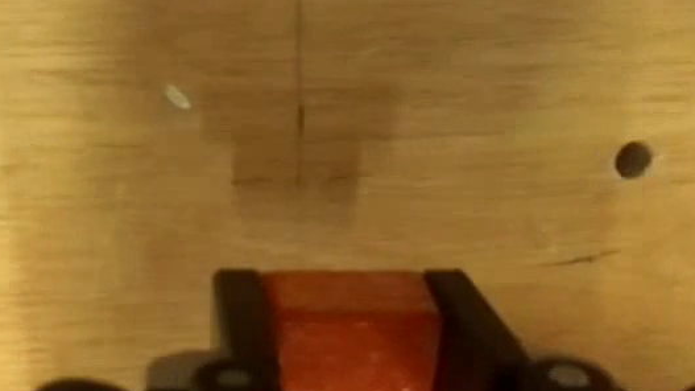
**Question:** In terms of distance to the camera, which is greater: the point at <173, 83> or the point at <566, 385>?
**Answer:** the point at <173, 83>

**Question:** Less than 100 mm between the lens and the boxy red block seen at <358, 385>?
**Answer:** no

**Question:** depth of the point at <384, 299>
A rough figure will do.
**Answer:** 158 mm

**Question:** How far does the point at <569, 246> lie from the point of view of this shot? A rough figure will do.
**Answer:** 250 mm

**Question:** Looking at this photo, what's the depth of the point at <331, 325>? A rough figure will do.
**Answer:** 151 mm

